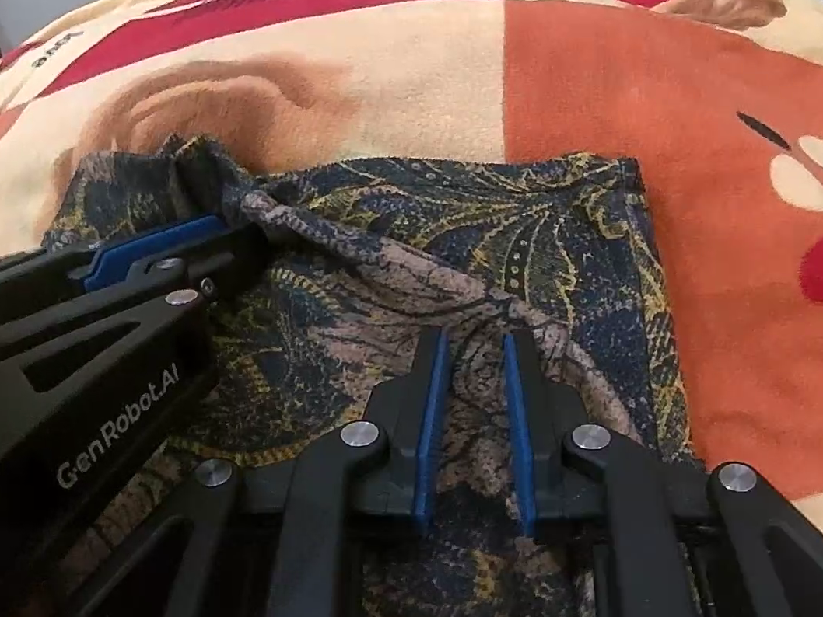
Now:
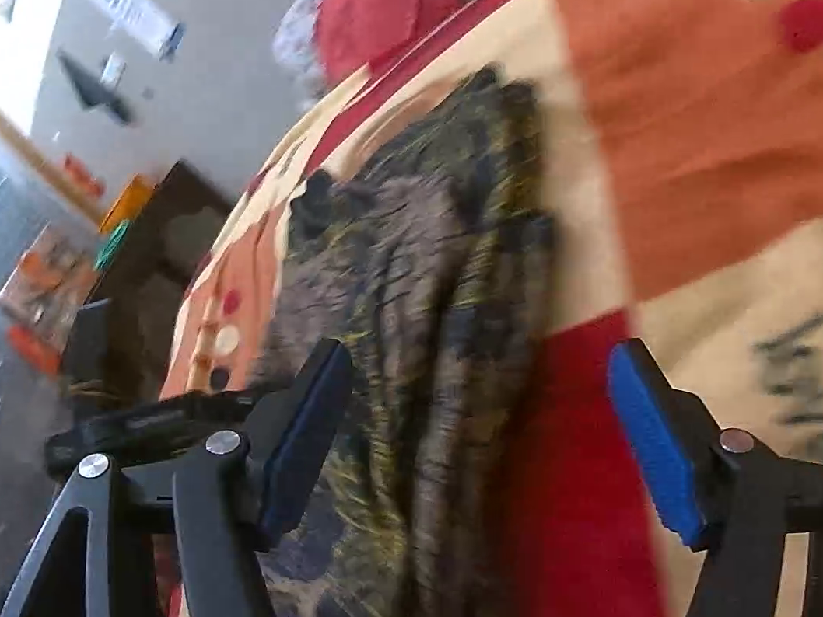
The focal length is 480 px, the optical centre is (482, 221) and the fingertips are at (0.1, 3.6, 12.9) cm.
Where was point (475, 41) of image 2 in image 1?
[364, 30]
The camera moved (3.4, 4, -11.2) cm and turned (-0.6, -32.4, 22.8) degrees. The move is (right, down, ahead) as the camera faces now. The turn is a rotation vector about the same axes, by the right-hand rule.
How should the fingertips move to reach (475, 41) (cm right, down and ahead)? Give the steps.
Same point in image 1: (364, 30)
Lens distortion: too large to triangulate
Depth by eye ≈ 31.0 cm
Right of the camera ≈ -0.5 cm
Down from the camera ≈ -12.2 cm
Offset = (right, down, depth) − fingertips = (-0.5, -12.2, 31.0) − (0.1, 3.6, 12.9) = (-0.6, -15.8, 18.1) cm
Would the fingertips close on that exact spot? no
